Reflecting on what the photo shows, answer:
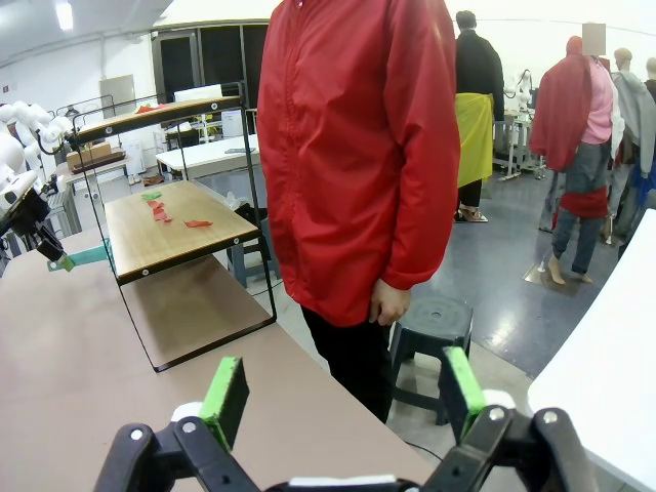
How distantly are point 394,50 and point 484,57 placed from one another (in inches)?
97.47

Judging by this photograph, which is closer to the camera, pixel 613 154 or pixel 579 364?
pixel 579 364

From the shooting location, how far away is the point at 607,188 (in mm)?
1703

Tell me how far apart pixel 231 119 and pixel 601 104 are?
15.140 feet

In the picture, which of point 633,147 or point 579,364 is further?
point 633,147

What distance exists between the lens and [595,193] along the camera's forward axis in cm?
169.5

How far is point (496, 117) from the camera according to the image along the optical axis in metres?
2.562

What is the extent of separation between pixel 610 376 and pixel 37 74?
22.762 ft

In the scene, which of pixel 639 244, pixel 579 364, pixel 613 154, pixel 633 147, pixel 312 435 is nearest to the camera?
pixel 312 435

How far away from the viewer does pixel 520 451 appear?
8.3 cm

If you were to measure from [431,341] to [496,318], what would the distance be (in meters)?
0.847

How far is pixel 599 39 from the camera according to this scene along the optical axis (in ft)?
4.702

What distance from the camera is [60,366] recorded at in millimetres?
478

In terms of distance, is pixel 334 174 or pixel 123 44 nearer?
pixel 334 174

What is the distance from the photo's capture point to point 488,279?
7.066 ft

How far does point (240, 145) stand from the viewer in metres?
2.116

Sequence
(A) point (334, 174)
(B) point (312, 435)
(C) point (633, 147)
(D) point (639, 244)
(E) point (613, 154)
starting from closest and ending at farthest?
(B) point (312, 435), (A) point (334, 174), (D) point (639, 244), (E) point (613, 154), (C) point (633, 147)

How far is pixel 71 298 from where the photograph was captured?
0.664m

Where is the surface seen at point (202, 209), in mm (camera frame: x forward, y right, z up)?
(597, -213, 79)

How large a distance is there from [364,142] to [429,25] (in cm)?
21.5

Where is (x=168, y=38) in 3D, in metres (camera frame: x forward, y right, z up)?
(5.439, -2.898, 3.956)

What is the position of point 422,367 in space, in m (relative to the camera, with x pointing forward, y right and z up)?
(1.529, 0.412, -0.484)

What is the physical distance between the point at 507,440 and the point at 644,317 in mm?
661
